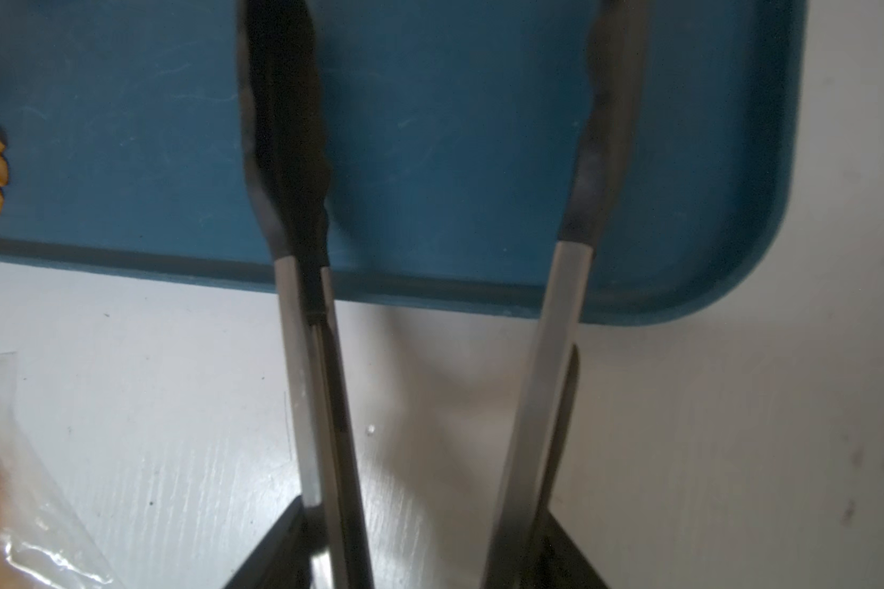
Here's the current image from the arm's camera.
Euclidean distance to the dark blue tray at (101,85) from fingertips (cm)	19.1
